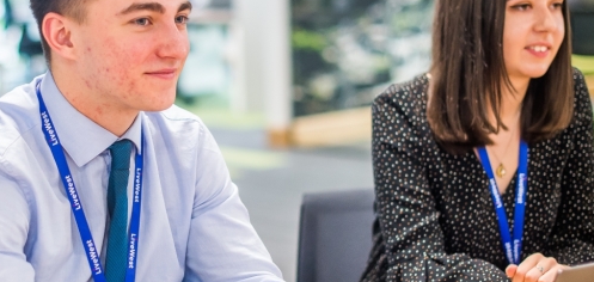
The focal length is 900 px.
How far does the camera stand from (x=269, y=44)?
8.38 metres

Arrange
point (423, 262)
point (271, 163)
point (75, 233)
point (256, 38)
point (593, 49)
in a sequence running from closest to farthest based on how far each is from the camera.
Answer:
point (75, 233)
point (423, 262)
point (593, 49)
point (271, 163)
point (256, 38)

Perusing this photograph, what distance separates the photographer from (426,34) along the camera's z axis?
305 inches

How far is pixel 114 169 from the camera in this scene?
1442 mm

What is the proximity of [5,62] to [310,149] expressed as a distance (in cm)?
423

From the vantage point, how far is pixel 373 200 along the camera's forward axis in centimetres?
218

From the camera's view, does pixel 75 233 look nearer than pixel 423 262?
Yes

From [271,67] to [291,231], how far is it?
318 cm

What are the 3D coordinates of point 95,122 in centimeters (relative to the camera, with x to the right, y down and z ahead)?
(-33, -3, 145)

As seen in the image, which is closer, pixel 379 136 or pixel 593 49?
pixel 379 136

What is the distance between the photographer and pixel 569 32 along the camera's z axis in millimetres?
2176

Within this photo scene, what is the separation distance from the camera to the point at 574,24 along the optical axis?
5577 millimetres

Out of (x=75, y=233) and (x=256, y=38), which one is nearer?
(x=75, y=233)

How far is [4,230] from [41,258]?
4.1 inches

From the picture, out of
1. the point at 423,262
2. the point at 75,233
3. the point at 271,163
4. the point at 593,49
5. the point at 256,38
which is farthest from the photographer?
the point at 256,38

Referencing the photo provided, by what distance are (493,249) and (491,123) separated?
0.29 meters

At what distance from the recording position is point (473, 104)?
2.05 m

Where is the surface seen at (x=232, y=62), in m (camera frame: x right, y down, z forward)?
(-0.77, -0.93, 10.80)

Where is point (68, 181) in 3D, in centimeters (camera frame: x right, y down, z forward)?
(-35, 6, 137)

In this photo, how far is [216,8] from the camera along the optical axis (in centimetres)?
1075

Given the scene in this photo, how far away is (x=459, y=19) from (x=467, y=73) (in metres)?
0.12

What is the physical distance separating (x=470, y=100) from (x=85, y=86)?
0.95 m

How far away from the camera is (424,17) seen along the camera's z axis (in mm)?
7673
